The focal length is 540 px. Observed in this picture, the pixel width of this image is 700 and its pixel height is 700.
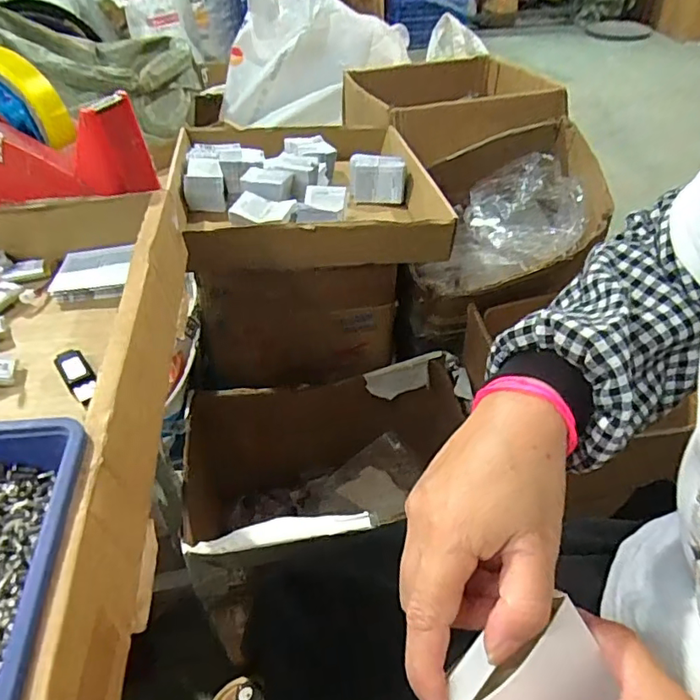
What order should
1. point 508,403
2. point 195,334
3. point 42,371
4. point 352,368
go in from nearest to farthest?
point 508,403
point 42,371
point 195,334
point 352,368

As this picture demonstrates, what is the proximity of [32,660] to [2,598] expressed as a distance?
1.41 inches

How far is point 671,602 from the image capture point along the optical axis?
11.26 inches

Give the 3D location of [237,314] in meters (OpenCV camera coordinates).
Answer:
(-0.171, -0.054, 0.817)

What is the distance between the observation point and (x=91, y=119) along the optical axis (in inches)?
14.42

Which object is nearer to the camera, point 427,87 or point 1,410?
point 1,410

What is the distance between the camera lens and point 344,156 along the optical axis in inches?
37.44

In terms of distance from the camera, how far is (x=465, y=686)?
0.23 meters

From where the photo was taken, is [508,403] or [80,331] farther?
[80,331]

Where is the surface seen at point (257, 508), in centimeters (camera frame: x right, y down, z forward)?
(-17.4, 29.7, 99.2)

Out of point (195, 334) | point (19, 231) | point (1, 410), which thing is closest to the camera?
point (1, 410)

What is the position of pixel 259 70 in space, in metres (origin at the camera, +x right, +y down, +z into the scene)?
(-0.227, -0.691, 1.364)

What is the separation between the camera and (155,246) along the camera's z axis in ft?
1.13

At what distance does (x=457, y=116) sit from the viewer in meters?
1.00

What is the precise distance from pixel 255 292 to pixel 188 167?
0.23 m

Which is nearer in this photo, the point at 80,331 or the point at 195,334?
the point at 80,331

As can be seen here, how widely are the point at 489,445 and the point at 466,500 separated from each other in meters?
0.03

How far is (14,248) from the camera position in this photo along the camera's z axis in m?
0.40

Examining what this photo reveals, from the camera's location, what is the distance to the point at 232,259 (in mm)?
659

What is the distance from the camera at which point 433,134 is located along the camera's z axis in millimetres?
1007

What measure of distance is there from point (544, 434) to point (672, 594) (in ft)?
0.42

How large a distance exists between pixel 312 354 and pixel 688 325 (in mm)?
637

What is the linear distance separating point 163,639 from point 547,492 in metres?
0.83
